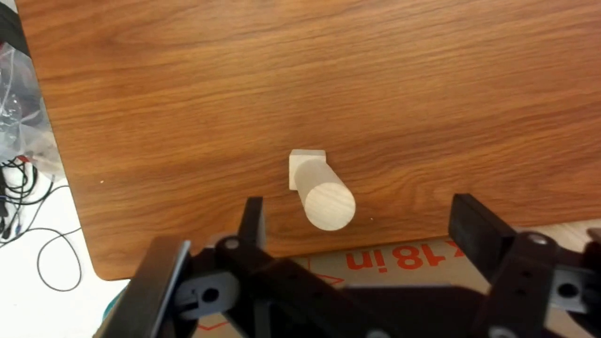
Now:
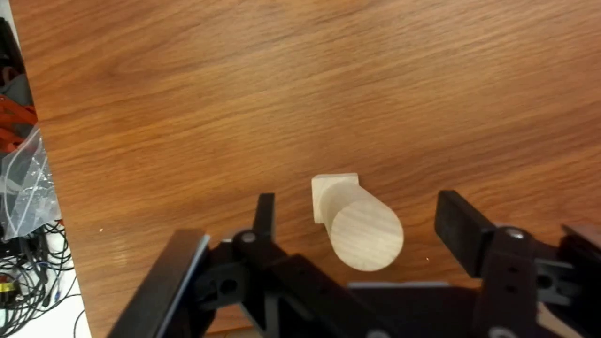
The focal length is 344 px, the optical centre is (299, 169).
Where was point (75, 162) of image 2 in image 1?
[76, 120]
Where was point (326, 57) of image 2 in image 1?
[308, 51]
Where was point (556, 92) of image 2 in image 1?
[480, 101]
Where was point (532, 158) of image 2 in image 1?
[456, 149]
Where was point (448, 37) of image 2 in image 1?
[407, 46]
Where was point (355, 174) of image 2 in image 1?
[323, 152]
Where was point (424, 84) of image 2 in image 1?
[384, 83]
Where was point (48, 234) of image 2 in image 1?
[4, 168]
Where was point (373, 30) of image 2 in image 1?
[348, 32]
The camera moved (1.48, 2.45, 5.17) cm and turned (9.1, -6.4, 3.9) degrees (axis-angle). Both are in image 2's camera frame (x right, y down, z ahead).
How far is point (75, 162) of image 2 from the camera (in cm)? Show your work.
In image 1: (76, 120)
Lens distortion: small
Without the rotation = (76, 120) rotated by (-9.1, 6.4, -3.9) degrees = (127, 189)
Disparity in x = 127 - 75 = 52 px
Pixels from centre = 127 - 299 = -172 px
Depth = (focal length * move right - pixels from centre * move ahead) / disparity = (344 * 1.48 - (-172) * 5.17) / 52 = (509.12 - (-889.24)) / 52 = 1398.36 / 52 = 26.9 cm
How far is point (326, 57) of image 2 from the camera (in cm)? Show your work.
In image 1: (308, 51)
Lens distortion: small
Without the rotation = (308, 51) rotated by (-9.1, 6.4, -3.9) degrees = (340, 107)
Disparity in y = 107 - 57 = 50 px
Pixels from centre = 107 - 169 = -62 px
Depth = (focal length * move down - pixels from centre * move ahead) / disparity = (344 * 2.45 - (-62) * 5.17) / 50 = (842.8 - (-320.54)) / 50 = 1163.34 / 50 = 23.3 cm
